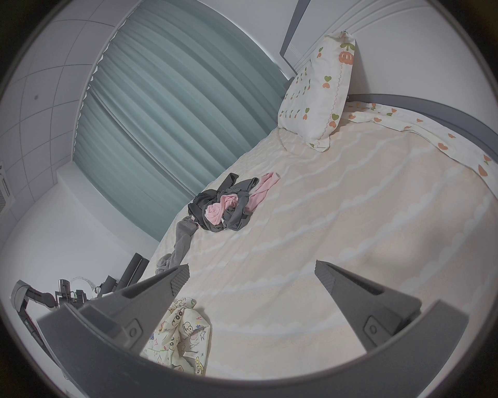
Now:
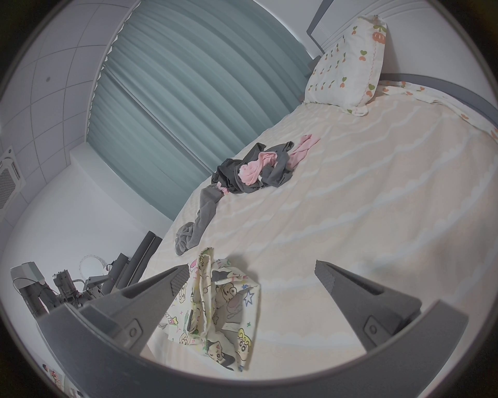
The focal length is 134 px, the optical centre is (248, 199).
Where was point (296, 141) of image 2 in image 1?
[260, 178]
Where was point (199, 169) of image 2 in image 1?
[182, 192]
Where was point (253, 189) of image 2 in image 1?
[218, 229]
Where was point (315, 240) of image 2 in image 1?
[250, 296]
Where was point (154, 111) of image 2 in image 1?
[137, 135]
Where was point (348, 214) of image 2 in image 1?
[279, 277]
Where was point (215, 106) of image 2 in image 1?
[194, 131]
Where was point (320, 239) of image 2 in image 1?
[254, 297]
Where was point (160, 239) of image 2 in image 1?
[147, 261]
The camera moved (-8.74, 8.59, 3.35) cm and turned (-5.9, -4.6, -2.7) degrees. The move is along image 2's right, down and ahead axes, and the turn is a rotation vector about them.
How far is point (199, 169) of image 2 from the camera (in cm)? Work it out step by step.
In image 1: (182, 192)
Lens distortion: small
Corrected for the turn = (182, 192) rotated by (5.9, 4.6, 2.7) degrees = (195, 176)
Shift in y = 176 - 169 = 7 px, too small to triangulate
Estimated depth ~ 169.9 cm
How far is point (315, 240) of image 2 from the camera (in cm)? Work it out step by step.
In image 1: (250, 296)
Lens distortion: too large to triangulate
Estimated depth ~ 18.4 cm
